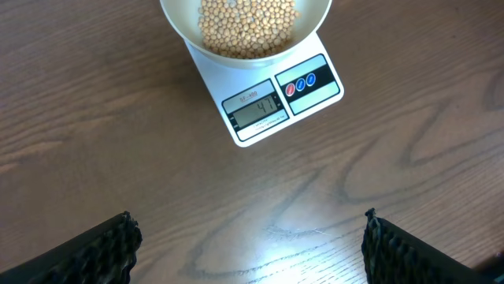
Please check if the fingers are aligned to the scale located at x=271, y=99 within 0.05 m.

yes

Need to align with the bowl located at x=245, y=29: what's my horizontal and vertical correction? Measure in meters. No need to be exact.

left: 0.01 / up: 0.06

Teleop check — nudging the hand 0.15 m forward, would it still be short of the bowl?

yes

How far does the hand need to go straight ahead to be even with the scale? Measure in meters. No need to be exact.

0.23

